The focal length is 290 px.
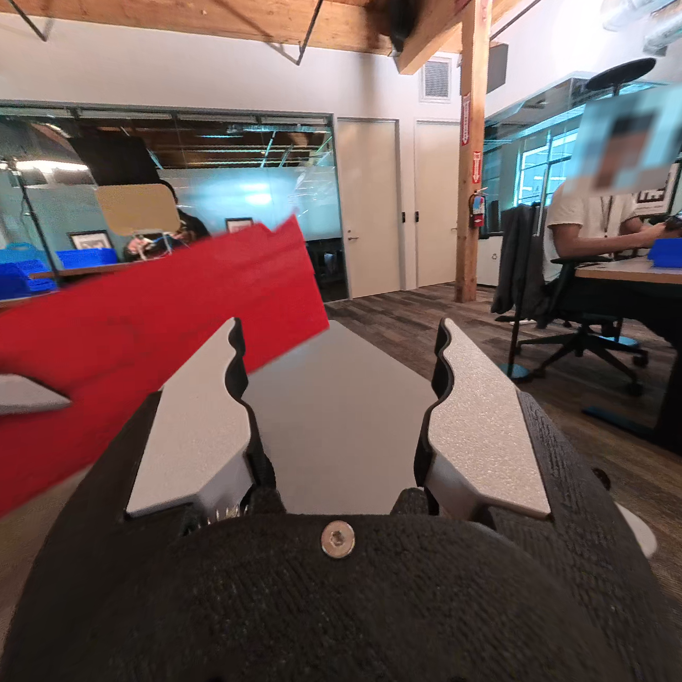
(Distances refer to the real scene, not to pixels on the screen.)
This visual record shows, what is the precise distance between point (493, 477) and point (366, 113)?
483.1 centimetres

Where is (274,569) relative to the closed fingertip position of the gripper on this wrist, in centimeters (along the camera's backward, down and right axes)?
(10.7, 5.1, -1.1)

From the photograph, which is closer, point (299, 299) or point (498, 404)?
point (498, 404)

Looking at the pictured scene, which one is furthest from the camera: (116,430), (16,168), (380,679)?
(16,168)

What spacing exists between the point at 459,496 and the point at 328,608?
3.7 cm

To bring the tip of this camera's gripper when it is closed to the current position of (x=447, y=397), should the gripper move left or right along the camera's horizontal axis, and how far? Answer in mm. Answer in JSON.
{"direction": "right", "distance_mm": 32}

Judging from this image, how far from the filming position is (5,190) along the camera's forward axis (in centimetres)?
289.0

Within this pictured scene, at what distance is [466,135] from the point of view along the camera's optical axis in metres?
3.019

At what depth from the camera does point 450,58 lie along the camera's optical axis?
3.946 m

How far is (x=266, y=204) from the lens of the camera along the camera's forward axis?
3770 millimetres

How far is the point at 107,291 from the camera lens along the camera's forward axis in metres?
0.171

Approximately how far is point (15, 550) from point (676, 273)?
5.232 feet

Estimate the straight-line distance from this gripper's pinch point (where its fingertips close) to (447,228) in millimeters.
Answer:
5253

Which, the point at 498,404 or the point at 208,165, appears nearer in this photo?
the point at 498,404

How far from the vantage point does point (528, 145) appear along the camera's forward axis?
173.74 inches

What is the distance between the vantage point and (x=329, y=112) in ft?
11.955

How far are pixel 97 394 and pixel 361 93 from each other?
481.6 centimetres

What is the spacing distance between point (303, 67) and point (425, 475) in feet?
15.459

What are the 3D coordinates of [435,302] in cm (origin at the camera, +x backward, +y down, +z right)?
(-375.0, -50.5, 123.6)

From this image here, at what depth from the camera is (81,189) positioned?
121.73 inches

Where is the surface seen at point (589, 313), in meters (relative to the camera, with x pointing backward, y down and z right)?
(-1.611, -0.155, 1.397)

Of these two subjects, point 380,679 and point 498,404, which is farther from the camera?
point 498,404

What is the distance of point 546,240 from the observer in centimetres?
156.5

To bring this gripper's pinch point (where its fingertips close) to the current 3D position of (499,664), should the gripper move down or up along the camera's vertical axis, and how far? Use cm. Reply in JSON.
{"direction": "down", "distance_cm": 5.6}

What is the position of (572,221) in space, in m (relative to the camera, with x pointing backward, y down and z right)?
(-1.418, -0.591, 1.145)

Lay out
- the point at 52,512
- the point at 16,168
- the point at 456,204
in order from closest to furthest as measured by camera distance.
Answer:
the point at 52,512 → the point at 16,168 → the point at 456,204

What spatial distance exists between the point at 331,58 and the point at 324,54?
0.103 m
